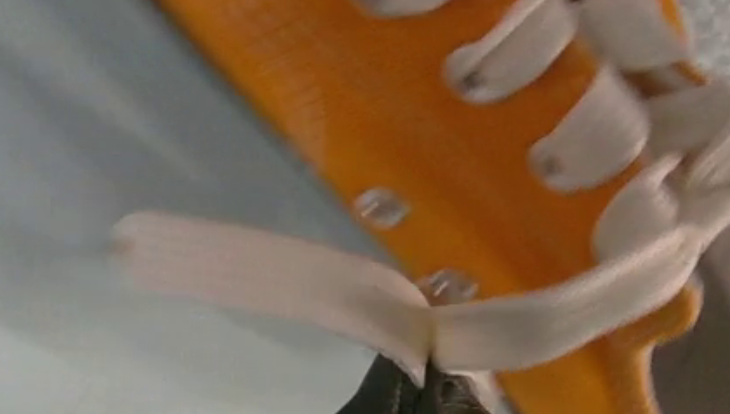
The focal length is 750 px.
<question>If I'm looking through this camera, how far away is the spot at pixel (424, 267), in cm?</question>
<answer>12.6 centimeters</answer>
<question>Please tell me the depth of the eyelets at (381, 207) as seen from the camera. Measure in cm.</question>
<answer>12.2 centimeters</answer>
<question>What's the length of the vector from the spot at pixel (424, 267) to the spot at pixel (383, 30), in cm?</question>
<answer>3.9 centimeters</answer>
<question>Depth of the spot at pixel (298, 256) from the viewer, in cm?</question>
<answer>10.9 centimeters</answer>
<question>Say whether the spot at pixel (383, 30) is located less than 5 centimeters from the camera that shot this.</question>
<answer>no</answer>
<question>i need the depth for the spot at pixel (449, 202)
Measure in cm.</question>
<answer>12.2 centimeters</answer>
